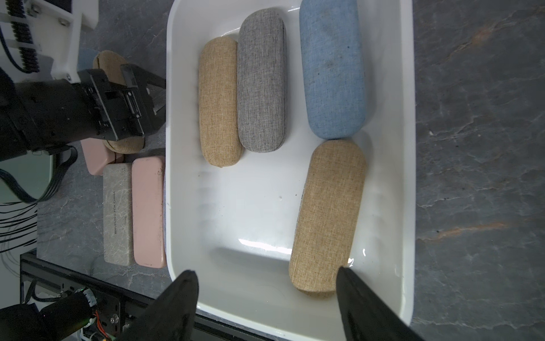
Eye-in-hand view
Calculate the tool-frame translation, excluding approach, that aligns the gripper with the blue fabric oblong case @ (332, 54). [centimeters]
right: 6.5, up: 9.9
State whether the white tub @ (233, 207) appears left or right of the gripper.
left
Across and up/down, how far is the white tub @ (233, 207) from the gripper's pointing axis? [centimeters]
left: 5.0, down: 8.0
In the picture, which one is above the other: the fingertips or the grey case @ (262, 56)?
the grey case @ (262, 56)
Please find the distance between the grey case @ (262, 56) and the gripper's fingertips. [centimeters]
21.4
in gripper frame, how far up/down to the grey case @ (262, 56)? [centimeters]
up: 9.9
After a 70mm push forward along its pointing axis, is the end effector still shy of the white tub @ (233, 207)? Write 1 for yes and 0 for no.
1
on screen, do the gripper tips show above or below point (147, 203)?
below
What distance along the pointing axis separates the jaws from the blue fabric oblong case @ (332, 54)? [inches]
6.3
